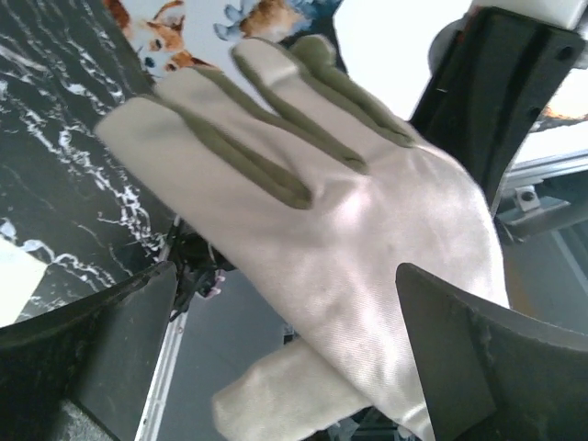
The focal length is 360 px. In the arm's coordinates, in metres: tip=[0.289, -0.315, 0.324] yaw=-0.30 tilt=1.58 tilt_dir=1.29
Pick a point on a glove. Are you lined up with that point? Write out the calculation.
Glove: at (317, 197)
Going straight down, the gripper lands at: (285, 268)
Offset right in the picture ~ -0.015 m (measured parallel to the ground, though from here the point appears right of the landing spot)
Offset up in the picture ~ 0.021 m
Picture right, in the arm's axes = (cos(yaw), sin(yaw)) = (cos(-0.30), sin(-0.30)) = (0.955, -0.296)
Picture up, in the arm's axes = (-sin(yaw), cos(yaw)) = (0.296, 0.955)
Move = offset right * picture right + offset up * picture up = -0.015 * (0.955, -0.296) + 0.021 * (0.296, 0.955) = (-0.008, 0.024) m
New position = tip + move = (0.289, -0.315) + (-0.008, 0.024) = (0.281, -0.291) m
Distance to move = sqrt((-0.008)**2 + 0.024**2) = 0.025 m
Lined up (within 0.02 m)? 0.025 >= 0.02, so no
